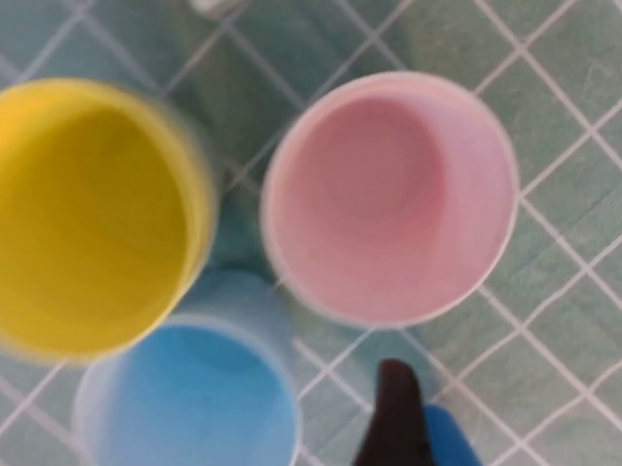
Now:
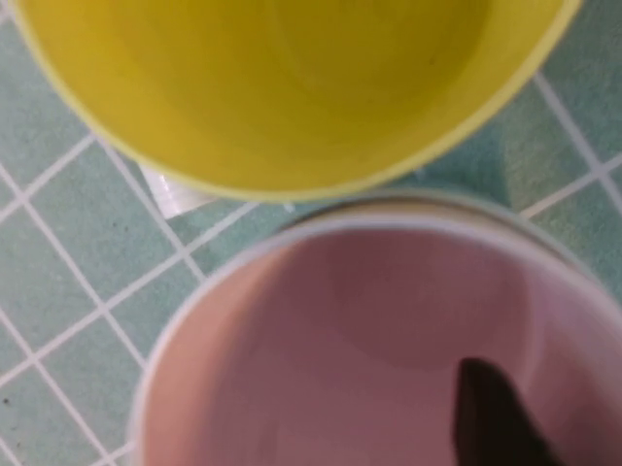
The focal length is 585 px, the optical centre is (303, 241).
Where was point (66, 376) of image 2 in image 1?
[20, 446]
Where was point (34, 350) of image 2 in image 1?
out of view
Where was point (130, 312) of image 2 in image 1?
[58, 390]
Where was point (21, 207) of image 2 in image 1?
out of view
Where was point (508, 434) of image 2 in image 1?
on the gripper
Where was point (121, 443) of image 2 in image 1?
out of view
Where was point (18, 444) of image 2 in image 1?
out of view
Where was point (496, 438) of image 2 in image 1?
on the gripper
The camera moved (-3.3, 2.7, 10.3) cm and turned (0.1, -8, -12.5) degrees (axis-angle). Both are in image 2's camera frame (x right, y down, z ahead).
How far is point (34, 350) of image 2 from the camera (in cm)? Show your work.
Same point in image 1: out of view, so can't triangulate
Depth ≈ 23.8 cm
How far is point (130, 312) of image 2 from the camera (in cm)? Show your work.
Same point in image 1: (58, 390)
Lens distortion: small
Corrected for the turn = (58, 390) rotated by (-0.1, 8, 12.5) degrees = (124, 338)
Shift in y = 338 − 312 = 26 px
Pixels from centre = 338 − 241 = 97 px
Depth = (focal length × move down − pixels from centre × move ahead) / shift = (585 × 2.7 − 97 × 10.3) / 26 = (1579.5 − 999.1) / 26 = 580.4 / 26 = 22.3 cm
